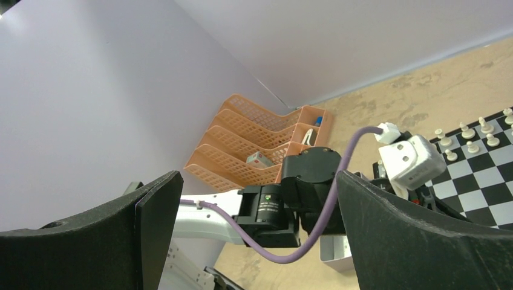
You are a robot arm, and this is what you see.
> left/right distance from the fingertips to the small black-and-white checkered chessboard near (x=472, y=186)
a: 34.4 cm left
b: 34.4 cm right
b
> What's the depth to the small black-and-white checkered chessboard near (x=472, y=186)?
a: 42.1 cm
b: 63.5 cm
a
